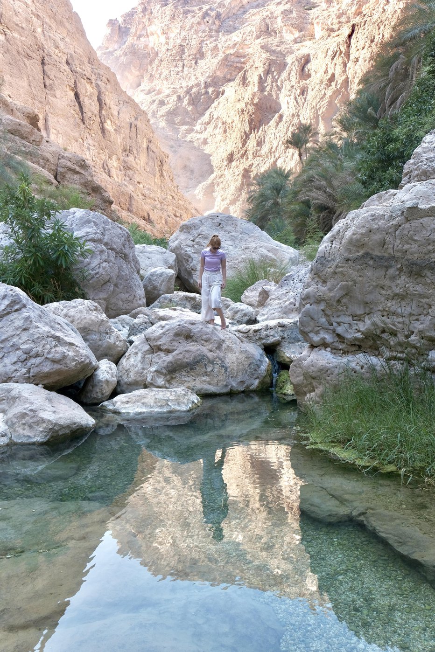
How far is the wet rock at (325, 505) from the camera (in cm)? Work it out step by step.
Edges: (300, 489), (351, 518)
Real size ≈ 36.2 cm
Size in pixels = sqrt((351 - 300)^2 + (518 - 489)^2) = 59 px
Focal length ≈ 520 px
Depth = focal length * real size / size in pixels = 520 * 36.2 / 59 = 319.1 cm
